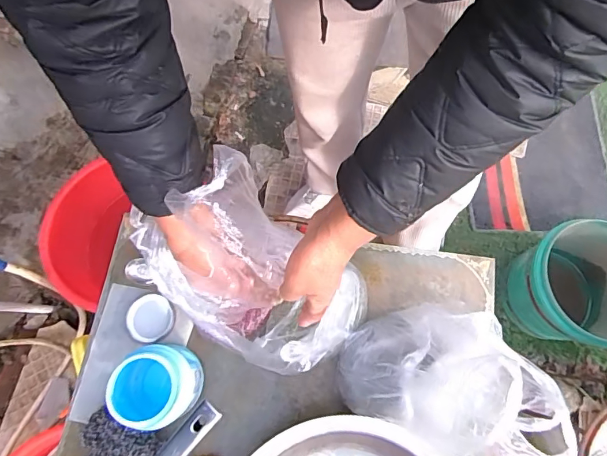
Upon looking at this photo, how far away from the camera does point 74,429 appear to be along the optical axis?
2.187 ft

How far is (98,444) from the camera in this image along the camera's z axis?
0.63m

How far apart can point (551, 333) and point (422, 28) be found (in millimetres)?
777

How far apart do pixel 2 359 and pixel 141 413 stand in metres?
0.74

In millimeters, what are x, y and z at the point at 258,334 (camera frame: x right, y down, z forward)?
(-64, 157, 669)

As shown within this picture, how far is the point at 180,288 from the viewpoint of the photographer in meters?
0.54

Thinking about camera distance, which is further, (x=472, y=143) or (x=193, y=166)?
(x=193, y=166)

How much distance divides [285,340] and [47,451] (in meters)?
0.71

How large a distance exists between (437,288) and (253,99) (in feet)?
3.04

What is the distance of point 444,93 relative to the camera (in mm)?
325

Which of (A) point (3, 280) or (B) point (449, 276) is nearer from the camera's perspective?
(B) point (449, 276)

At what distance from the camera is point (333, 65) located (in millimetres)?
713

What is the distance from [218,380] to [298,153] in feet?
2.65

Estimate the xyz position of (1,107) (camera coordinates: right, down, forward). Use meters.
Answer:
(-0.886, -0.357, 1.373)

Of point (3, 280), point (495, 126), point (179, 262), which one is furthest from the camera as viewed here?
point (3, 280)

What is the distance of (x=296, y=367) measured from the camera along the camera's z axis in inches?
20.99

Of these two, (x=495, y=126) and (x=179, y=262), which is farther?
(x=179, y=262)

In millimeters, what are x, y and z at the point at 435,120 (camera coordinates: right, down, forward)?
(103, -83, 331)

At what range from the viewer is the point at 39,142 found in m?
1.34

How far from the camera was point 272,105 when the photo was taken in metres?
1.36

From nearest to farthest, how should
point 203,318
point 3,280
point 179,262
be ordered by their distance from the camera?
point 179,262
point 203,318
point 3,280

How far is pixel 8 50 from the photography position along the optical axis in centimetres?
139.5

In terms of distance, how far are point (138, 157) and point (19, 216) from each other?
1.02 metres
